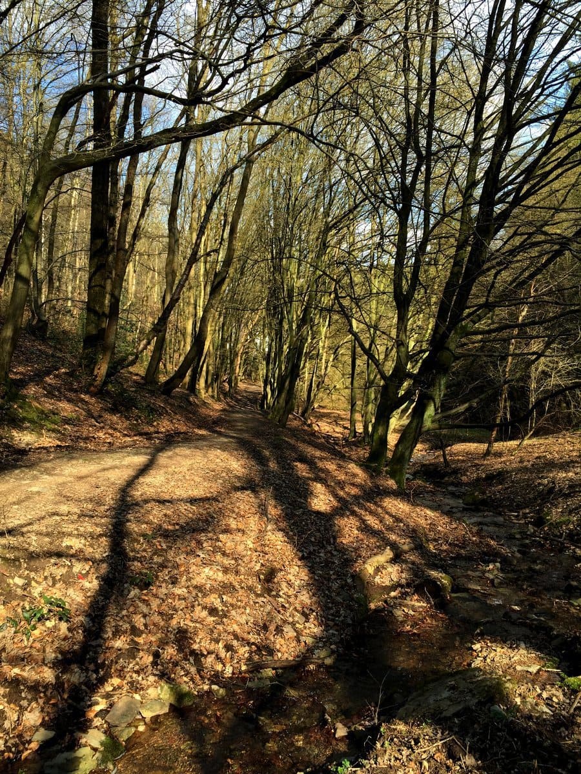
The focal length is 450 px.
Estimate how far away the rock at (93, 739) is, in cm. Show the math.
Endpoints: (81, 735), (103, 745)
Real span ~ 17.3 cm
Span in pixels = sqrt((103 - 81)**2 + (745 - 735)**2) = 24 px
Depth = focal length * real span / span in pixels = 450 * 17.3 / 24 = 324.4 cm
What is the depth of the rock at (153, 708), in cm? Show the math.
Endpoints: (139, 712), (169, 703)
Real span ~ 25.2 cm
Span in pixels = sqrt((169 - 139)**2 + (712 - 703)**2) = 31 px
Depth = focal length * real span / span in pixels = 450 * 25.2 / 31 = 365.8 cm
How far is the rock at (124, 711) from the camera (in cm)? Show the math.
Endpoints: (110, 725), (136, 699)
Real span ~ 29.5 cm
Span in pixels = sqrt((136 - 110)**2 + (725 - 699)**2) = 37 px
Depth = focal length * real span / span in pixels = 450 * 29.5 / 37 = 358.8 cm
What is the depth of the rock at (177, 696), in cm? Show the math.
Endpoints: (159, 691), (194, 700)
Real span ~ 31.0 cm
Span in pixels = sqrt((194 - 159)**2 + (700 - 691)**2) = 36 px
Depth = focal length * real span / span in pixels = 450 * 31.0 / 36 = 387.5 cm
